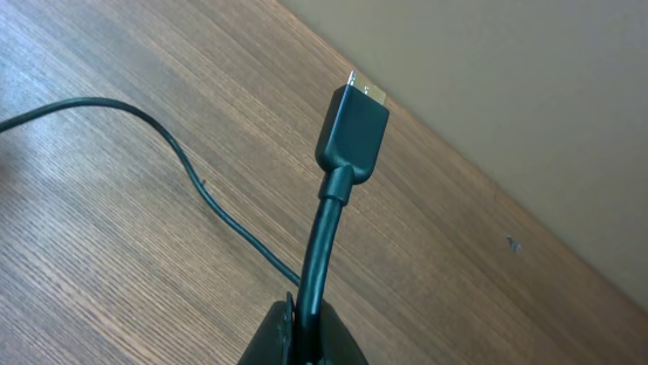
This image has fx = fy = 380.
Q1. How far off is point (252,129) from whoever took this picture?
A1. Approximately 15 inches.

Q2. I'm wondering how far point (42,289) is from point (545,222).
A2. Approximately 21 inches.

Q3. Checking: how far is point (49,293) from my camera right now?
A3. Approximately 10 inches.

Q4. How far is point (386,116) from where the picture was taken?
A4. Approximately 4 inches.

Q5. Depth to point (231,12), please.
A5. Approximately 17 inches.

